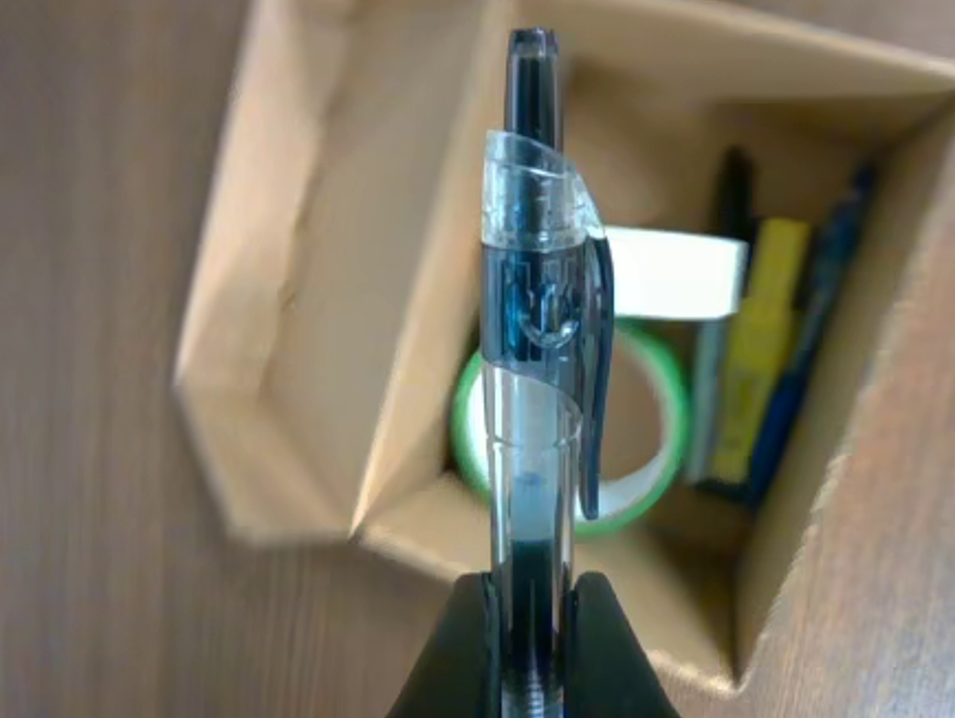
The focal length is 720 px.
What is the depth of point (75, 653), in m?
0.419
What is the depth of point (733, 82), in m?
0.265
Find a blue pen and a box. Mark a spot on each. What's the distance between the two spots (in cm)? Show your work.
Blue pen: pixel (837, 241), depth ≈ 27.6 cm
Box: pixel (328, 335), depth ≈ 29.8 cm
Difference across the image ≈ 20.6 cm
Depth difference = 29.8 - 27.6 = 2.2 cm
Total distance = sqrt(difference across the image^2 + depth difference^2) = sqrt(20.6^2 + 2.2^2) = 20.7 cm
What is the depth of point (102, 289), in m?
0.381
